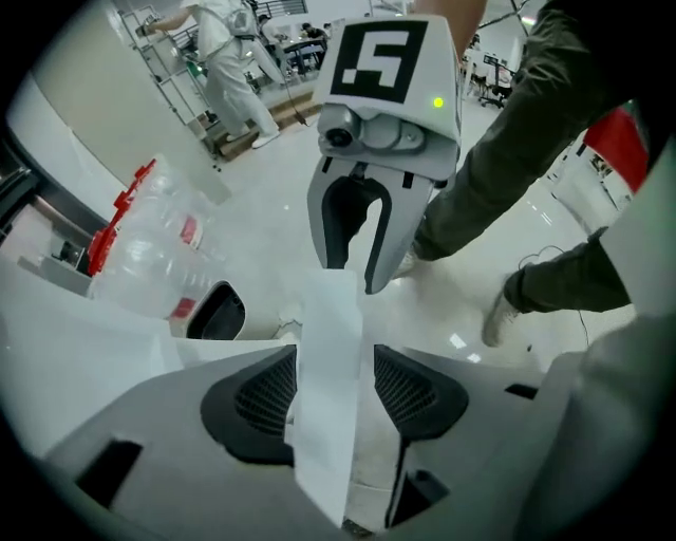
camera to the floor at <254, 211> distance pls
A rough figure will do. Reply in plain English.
Along the camera's viewing axis, the floor at <254, 211> is 0.75 m out.

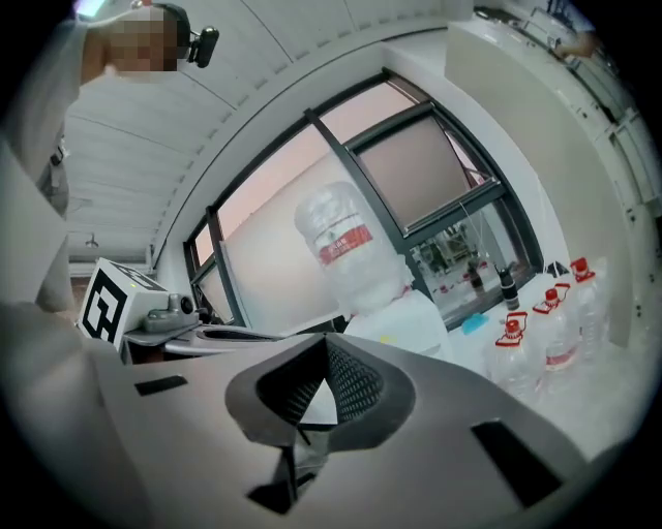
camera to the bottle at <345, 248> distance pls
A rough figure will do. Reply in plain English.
Along the camera's viewing axis, the bottle at <345, 248> is 0.46 m out.

